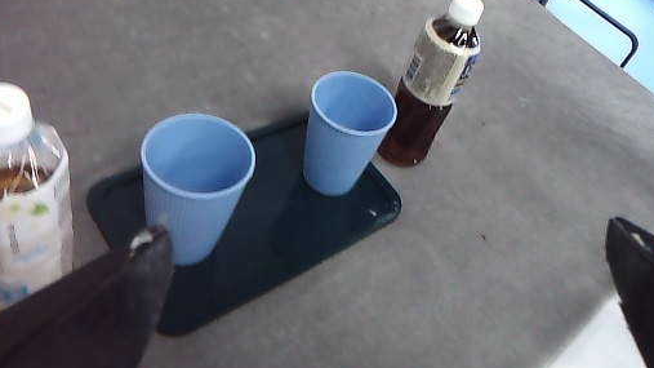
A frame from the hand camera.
How far do the arm's fingertips sit from the pale bottle at (14, 199) in inches? A rough figure will do.
The straight-line distance between the gripper tips and the pale bottle at (14, 199) is 11 in.
